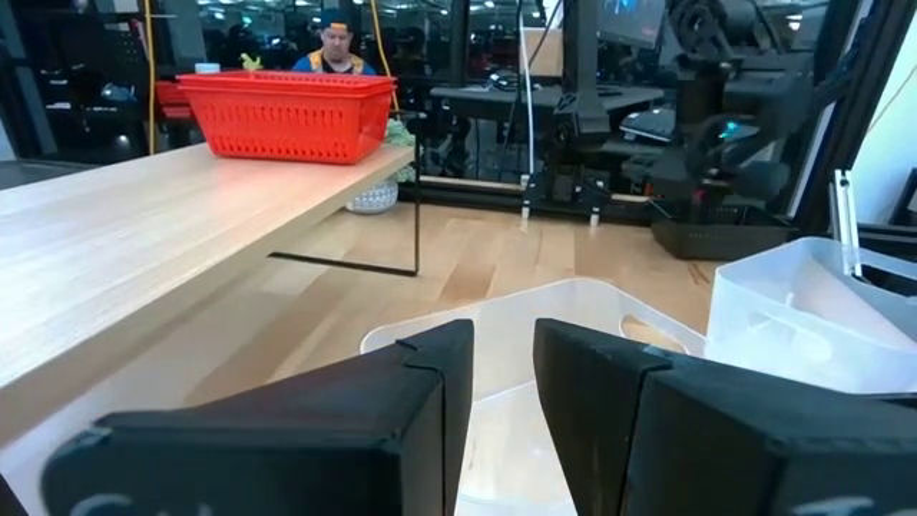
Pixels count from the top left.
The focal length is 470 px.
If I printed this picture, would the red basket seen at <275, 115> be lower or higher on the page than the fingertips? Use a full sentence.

In the picture, the red basket seen at <275, 115> appears higher than the fingertips.

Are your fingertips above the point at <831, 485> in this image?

Yes.

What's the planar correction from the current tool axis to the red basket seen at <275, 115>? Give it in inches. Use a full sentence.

The sideways and vertical offset from the gripper's axis to the red basket seen at <275, 115> is 6.3 inches to the left and 1.6 inches up.

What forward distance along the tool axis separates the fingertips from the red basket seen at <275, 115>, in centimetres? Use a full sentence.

The axial distance from the jaws to the red basket seen at <275, 115> is 28.9 centimetres.

